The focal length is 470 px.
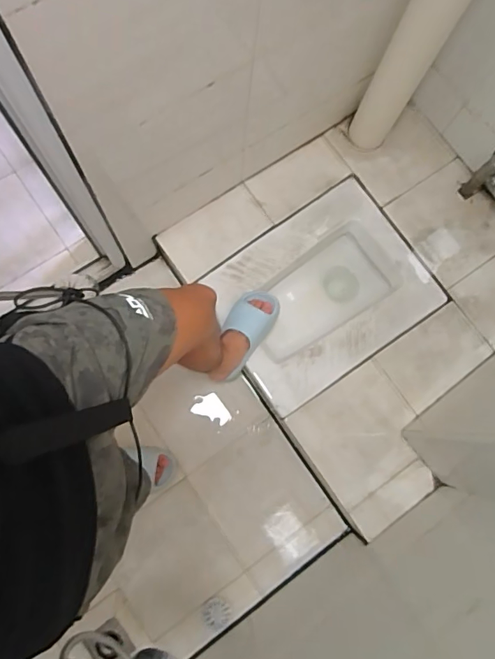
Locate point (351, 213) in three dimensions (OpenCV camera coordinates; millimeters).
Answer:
(295, -327, 1319)

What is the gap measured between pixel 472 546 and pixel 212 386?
75.5cm

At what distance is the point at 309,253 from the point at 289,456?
1.942 feet

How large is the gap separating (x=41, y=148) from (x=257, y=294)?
60.0 cm

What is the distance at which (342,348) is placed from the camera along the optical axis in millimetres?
1266

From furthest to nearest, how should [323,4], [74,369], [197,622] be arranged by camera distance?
[197,622] > [323,4] > [74,369]

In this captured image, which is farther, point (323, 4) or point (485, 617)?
point (323, 4)

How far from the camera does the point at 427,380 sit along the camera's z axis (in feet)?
4.056

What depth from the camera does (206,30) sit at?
769mm

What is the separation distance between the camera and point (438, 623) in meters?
0.779

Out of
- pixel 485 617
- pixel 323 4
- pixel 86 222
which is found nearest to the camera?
pixel 485 617

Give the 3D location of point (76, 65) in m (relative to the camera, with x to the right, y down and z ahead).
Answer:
(-0.243, -0.375, 0.663)

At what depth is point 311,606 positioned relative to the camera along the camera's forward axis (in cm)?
110.1

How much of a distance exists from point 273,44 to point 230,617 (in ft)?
4.467

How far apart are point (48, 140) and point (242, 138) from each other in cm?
52.0

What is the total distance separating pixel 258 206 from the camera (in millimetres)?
1329

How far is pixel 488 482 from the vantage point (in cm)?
104.3

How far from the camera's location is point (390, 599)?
0.941 meters

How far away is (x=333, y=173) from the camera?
134.0 centimetres

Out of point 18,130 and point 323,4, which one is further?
point 323,4

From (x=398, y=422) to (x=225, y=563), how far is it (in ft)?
2.001

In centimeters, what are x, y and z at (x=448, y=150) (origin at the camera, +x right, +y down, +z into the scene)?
(59.0, -52.6, 137.4)

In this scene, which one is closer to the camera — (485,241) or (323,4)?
(323,4)
